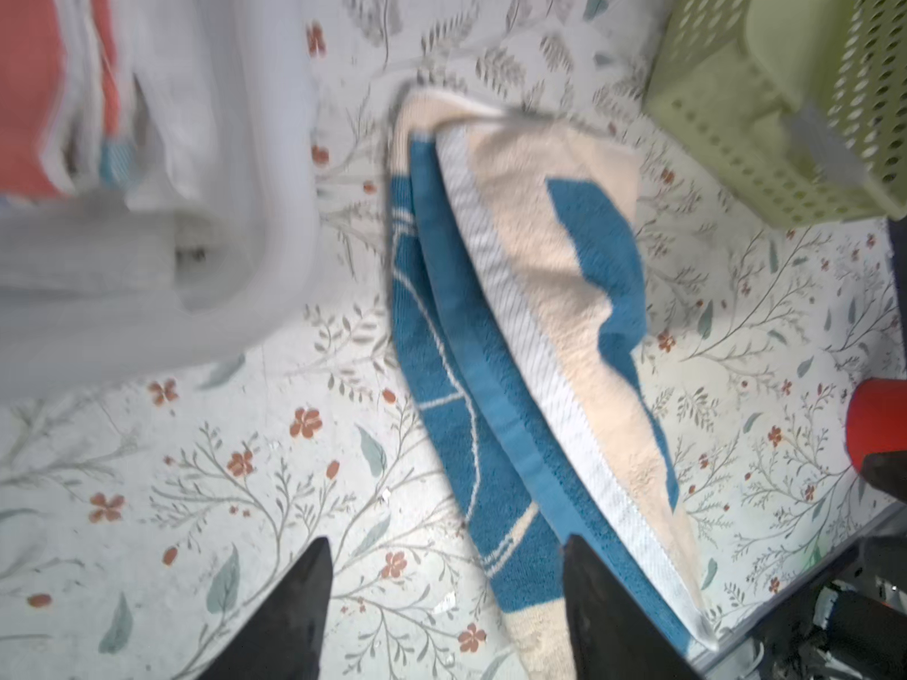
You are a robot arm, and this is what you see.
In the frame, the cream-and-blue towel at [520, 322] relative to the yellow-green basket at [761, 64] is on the left.
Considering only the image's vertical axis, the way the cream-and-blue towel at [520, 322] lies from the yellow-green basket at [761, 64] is down.
